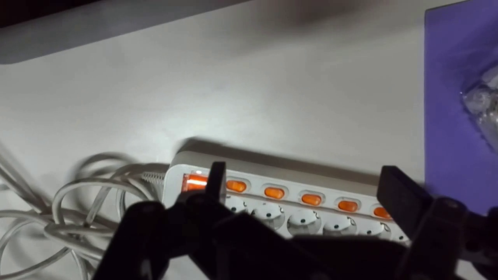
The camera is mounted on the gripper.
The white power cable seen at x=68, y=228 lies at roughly 12.8in from the camera.
